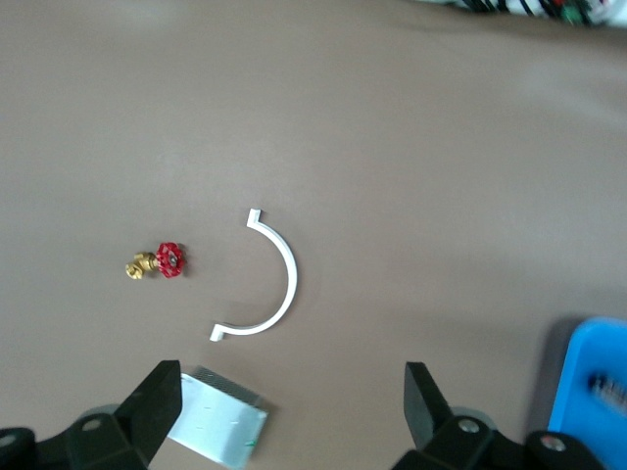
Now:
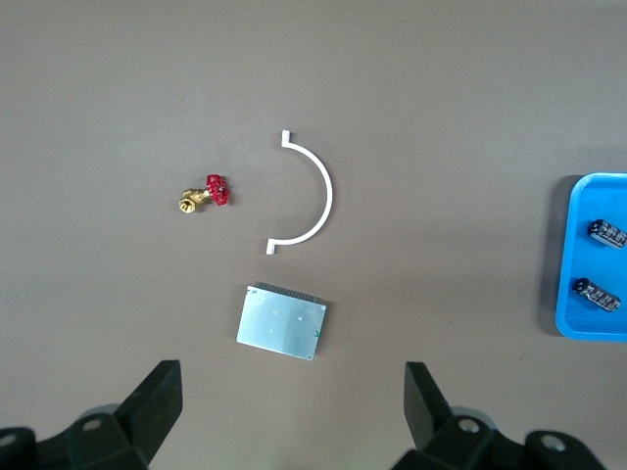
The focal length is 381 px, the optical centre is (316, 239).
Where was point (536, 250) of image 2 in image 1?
[521, 392]
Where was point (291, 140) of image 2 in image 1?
[261, 219]
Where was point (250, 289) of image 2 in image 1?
[185, 377]
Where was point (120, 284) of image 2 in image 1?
[52, 339]
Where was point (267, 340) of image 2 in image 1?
[194, 438]
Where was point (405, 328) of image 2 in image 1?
[355, 453]
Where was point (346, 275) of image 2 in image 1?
[297, 379]
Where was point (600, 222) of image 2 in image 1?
[601, 379]
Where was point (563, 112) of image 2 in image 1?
[572, 241]
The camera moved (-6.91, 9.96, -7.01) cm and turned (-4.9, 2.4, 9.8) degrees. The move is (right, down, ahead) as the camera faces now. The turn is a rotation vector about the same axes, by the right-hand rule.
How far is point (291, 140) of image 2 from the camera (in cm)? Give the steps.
Same point in image 1: (261, 219)
Lens distortion: small
Without the rotation = (261, 219) rotated by (4.9, -2.4, -9.8) degrees = (239, 197)
Shift in y = 197 - 140 = 57 px
Pixels from centre = 197 - 239 = -42 px
Depth = (focal length * move down - pixels from centre * move ahead) / shift = (381 * 9.96 - (-42) * (-7.01)) / 57 = (3794.76 - 294.42) / 57 = 3500.34 / 57 = 61.4 cm
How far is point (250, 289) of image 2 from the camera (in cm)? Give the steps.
Same point in image 1: (185, 377)
Lens distortion: small
Without the rotation = (185, 377) rotated by (4.9, -2.4, -9.8) degrees = (194, 364)
Shift in y = 364 - 289 = 75 px
Pixels from centre = 364 - 239 = 125 px
Depth = (focal length * move down - pixels from centre * move ahead) / shift = (381 * 9.96 - 125 * (-7.01)) / 75 = (3794.76 - (-876.25)) / 75 = 4671.01 / 75 = 62.3 cm
